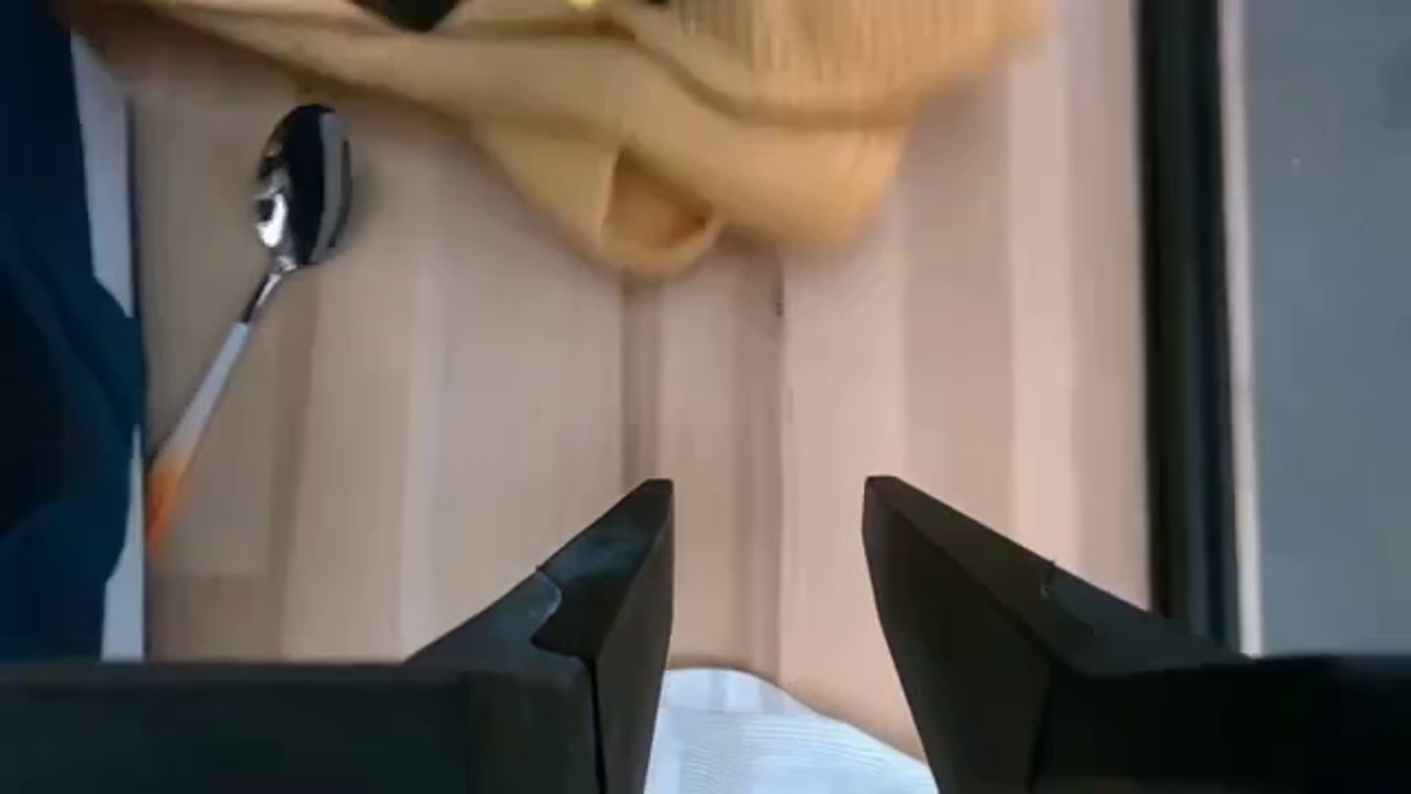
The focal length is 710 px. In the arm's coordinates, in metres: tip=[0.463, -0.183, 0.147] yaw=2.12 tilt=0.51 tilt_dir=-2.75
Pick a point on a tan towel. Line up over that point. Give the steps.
Tan towel: at (684, 120)
Spot straight below the gripper: (694, 509)
Error right in the image ≈ -0.008 m
Error up in the image ≈ 0.127 m
Image right, in the arm's axes = (cos(yaw), sin(yaw)) = (cos(2.12), sin(2.12)) = (-0.522, 0.853)
Image up, in the arm's axes = (-sin(yaw), cos(yaw)) = (-0.853, -0.522)
Move = error right · image right + error up · image up = -0.008 · (-0.522, 0.853) + 0.127 · (-0.853, -0.522) = (-0.104, -0.073) m
New position = tip + move = (0.463, -0.183) + (-0.104, -0.073) = (0.359, -0.256) m
Distance to move = √((-0.104)² + (-0.073)²) = 0.127 m
Already lined up (within 0.02 m)? 0.127 ≥ 0.02, so no
